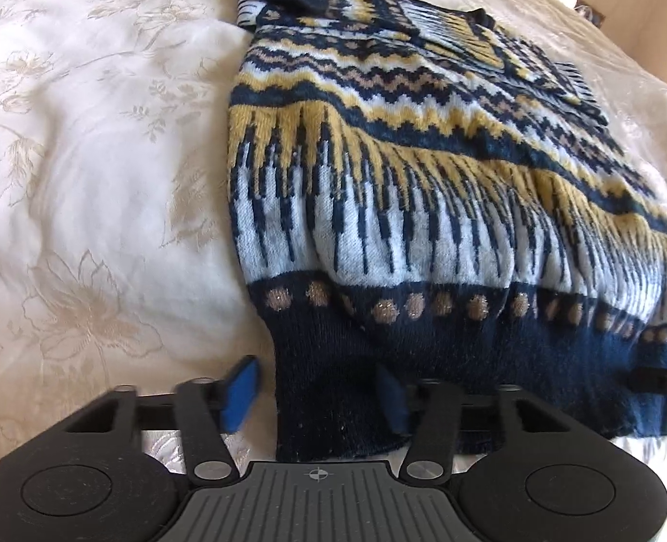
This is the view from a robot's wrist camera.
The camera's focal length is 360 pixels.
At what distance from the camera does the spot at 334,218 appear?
Approx. 13.5 centimetres.

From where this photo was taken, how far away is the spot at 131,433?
Approx. 6.5 centimetres.

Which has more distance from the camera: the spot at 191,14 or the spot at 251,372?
The spot at 191,14.

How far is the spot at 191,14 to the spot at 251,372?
Approx. 30.7 centimetres.

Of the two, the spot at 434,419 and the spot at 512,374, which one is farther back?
The spot at 512,374.

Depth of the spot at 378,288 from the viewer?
Approx. 13.7 centimetres.

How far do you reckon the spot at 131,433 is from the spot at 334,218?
Approx. 10.1 centimetres.

